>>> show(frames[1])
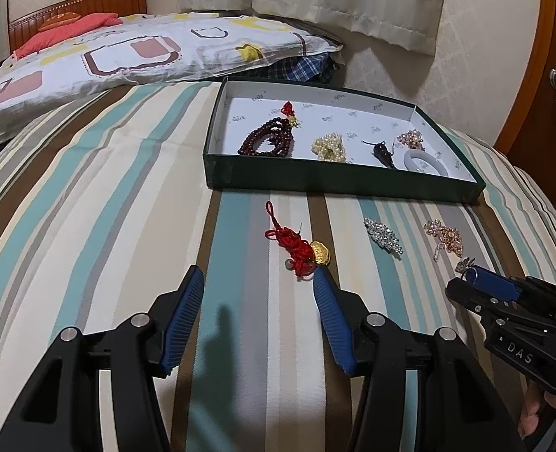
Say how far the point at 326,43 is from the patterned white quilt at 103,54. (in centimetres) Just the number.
77.8
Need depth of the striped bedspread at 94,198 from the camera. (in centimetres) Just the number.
18.0
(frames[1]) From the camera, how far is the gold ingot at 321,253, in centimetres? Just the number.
17.6
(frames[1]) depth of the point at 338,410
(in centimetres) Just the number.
11.2
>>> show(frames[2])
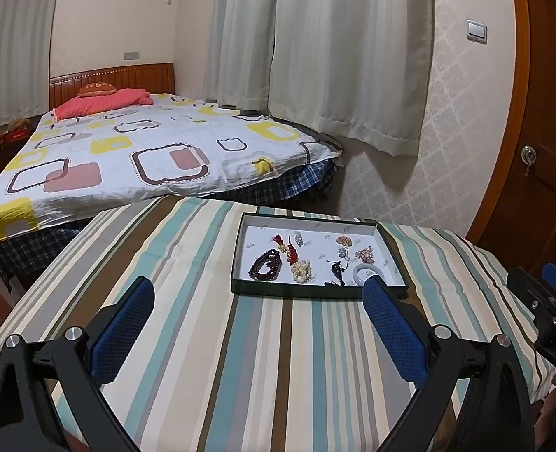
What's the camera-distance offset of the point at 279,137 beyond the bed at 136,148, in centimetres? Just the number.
31.3
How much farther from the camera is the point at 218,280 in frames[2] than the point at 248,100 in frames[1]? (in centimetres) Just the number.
9.7
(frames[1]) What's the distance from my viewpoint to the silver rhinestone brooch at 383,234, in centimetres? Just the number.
19.3
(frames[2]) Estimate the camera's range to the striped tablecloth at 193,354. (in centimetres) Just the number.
30.3
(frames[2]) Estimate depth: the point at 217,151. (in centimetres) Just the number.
89.6
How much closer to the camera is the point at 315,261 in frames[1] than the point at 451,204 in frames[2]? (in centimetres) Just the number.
68.6
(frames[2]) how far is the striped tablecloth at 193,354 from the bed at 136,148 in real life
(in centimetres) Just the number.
77.5
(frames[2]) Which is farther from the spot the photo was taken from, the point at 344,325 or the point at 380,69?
point at 380,69
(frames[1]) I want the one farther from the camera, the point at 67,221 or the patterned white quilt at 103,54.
patterned white quilt at 103,54
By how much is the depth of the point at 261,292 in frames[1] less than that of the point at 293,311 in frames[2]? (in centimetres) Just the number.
24.0
